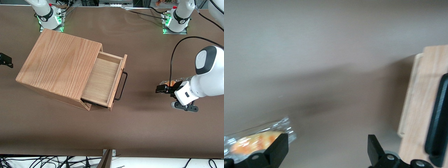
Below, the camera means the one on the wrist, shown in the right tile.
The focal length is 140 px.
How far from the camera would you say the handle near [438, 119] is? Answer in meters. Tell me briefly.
The handle near [438, 119] sits 0.300 m from the camera.
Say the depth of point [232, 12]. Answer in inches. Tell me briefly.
Looking through the camera, point [232, 12] is about 13.2 in away.
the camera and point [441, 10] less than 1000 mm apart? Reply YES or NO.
YES.
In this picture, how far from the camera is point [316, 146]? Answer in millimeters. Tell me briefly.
The distance between the lens and point [316, 146] is 459 mm.
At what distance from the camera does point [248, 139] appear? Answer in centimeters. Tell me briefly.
Relative to the camera, point [248, 139] sits at a depth of 38.2 cm.
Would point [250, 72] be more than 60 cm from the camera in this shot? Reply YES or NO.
NO.
